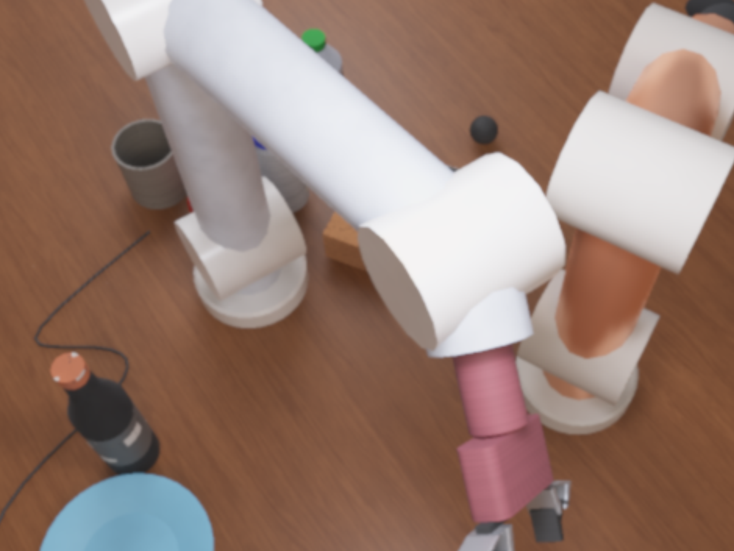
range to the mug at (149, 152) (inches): 50.1
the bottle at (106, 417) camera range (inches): 37.3
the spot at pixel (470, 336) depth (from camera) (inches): 25.5
